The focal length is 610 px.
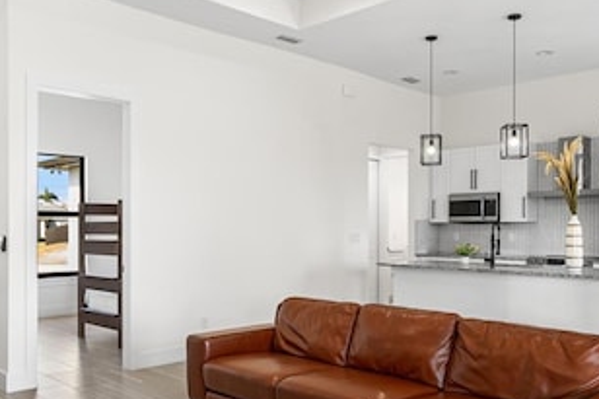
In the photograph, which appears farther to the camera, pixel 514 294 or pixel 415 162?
pixel 415 162

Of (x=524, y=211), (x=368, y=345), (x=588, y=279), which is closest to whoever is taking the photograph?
(x=368, y=345)

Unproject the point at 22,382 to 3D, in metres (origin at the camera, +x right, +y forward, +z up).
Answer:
(-2.17, 4.70, -1.44)

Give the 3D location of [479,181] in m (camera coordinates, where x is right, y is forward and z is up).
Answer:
(2.42, 8.26, 0.22)

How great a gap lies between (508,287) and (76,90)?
4.13 metres

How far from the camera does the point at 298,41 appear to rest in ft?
21.2

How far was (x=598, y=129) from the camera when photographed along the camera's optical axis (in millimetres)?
7557

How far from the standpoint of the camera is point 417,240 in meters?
8.82

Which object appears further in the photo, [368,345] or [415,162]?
[415,162]

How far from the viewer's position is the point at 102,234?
23.0 ft

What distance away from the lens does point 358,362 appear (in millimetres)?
3779

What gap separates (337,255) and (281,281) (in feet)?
3.29

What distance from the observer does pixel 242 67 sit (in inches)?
255

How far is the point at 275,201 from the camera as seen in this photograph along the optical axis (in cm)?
675

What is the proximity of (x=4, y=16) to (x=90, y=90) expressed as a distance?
0.83m

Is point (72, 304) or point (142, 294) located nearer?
point (142, 294)

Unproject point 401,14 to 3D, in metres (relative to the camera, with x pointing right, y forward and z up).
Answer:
(0.91, 5.58, 1.64)

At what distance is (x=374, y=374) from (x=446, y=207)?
5353 millimetres

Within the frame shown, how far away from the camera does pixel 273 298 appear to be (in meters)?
6.65

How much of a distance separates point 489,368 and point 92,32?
4164mm

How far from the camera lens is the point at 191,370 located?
4.17 m

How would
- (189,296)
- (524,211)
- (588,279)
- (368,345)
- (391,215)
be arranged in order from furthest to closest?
(391,215), (524,211), (189,296), (588,279), (368,345)

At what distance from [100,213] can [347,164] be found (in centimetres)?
301
